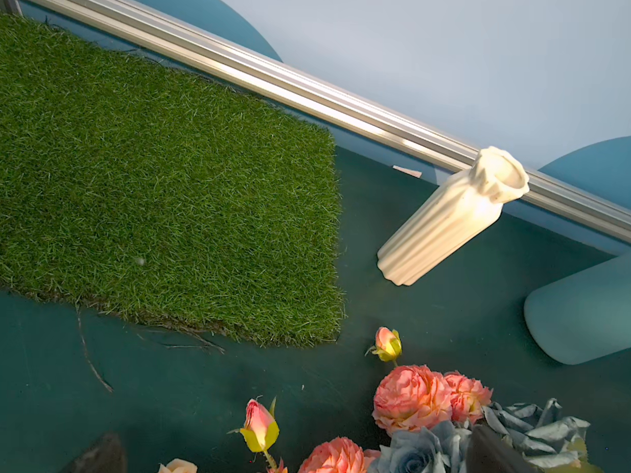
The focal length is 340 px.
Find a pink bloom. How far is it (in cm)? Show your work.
Position in the image: (411, 400)
Edge pixels: (373, 403), (450, 392)
Size in pixels = √((450 - 373)² + (403 - 392)²) = 78 px
Real size ≈ 6.8 cm
Depth = focal length × real size / size in pixels = 340 × 6.8 / 78 = 29.6 cm
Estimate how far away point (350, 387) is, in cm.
34.9
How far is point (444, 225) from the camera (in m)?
0.325
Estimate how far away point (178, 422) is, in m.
0.293
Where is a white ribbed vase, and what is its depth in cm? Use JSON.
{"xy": [462, 206], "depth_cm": 30.5}
